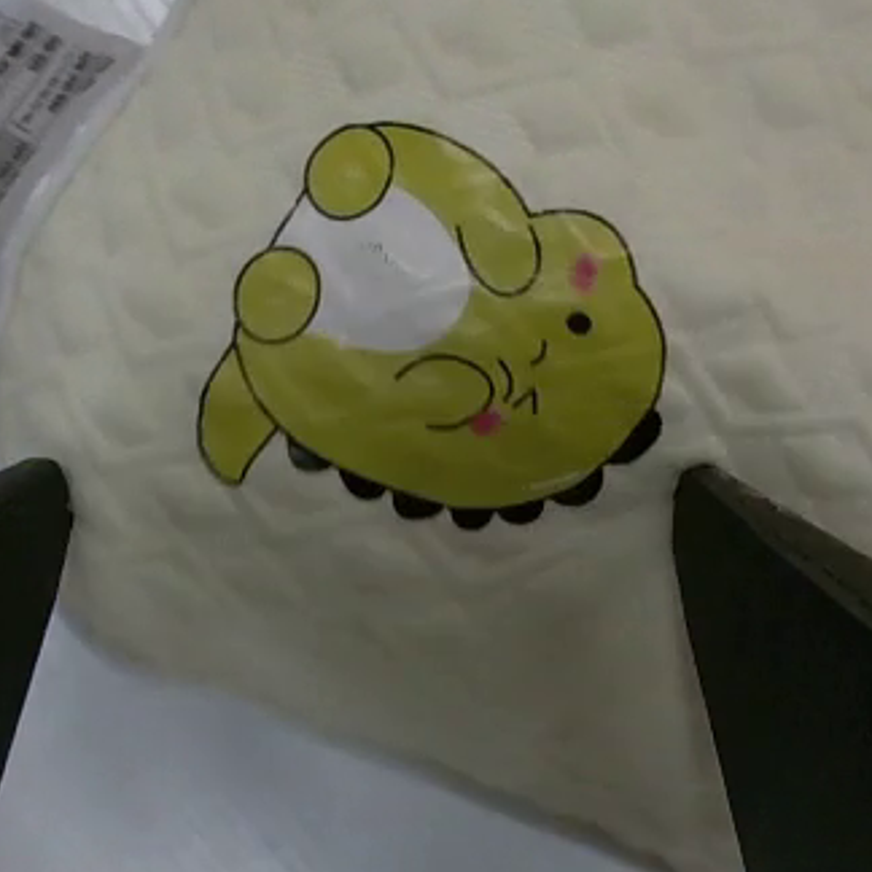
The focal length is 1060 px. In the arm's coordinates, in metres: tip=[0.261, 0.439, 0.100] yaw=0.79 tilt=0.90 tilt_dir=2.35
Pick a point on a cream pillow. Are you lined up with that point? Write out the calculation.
Cream pillow: pixel (867, 119)
Spot straight below the gripper: (364, 488)
Offset right in the picture ~ 0.070 m
Offset up in the picture ~ 0.052 m
Picture right, in the arm's axes = (cos(yaw), sin(yaw)) = (cos(0.79), sin(0.79)) = (0.704, 0.710)
Picture up, in the arm's axes = (-sin(yaw), cos(yaw)) = (-0.710, 0.704)
Move = offset right * picture right + offset up * picture up = 0.070 * (0.704, 0.710) + 0.052 * (-0.710, 0.704) = (0.012, 0.086) m
Target = tip + move = (0.261, 0.439) + (0.012, 0.086) = (0.273, 0.525) m
Length of the move = sqrt(0.012**2 + 0.086**2) = 0.087 m
Lined up (within 0.02 m)? 0.087 >= 0.02, so no
